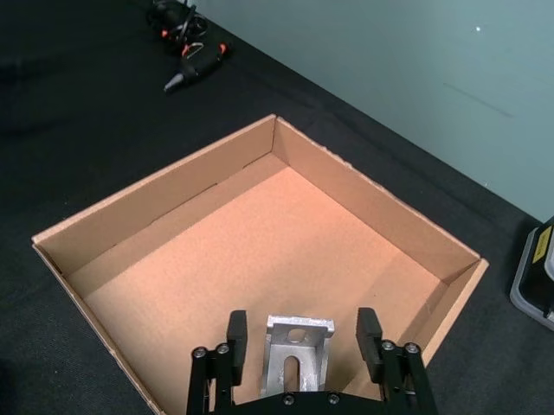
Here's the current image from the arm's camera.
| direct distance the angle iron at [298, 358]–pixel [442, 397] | 9.4 cm. |
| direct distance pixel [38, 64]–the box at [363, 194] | 37.1 cm. |
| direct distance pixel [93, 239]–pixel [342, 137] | 25.0 cm. |
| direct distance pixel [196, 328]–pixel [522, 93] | 56.0 cm. |
